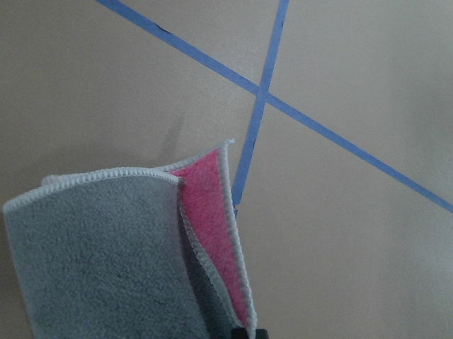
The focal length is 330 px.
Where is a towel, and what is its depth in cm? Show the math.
Location: (126, 252)
Endpoints: (16, 273), (238, 240)
Size in the image = √((238 - 16)² + (273 - 240)²) = 224 px
Physical size ≈ 11.8 cm
Depth = focal length × physical size / size in the image = 330 × 11.8 / 224 = 17.4 cm
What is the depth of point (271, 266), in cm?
24.8
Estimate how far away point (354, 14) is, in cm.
37.3
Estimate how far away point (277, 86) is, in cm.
29.3
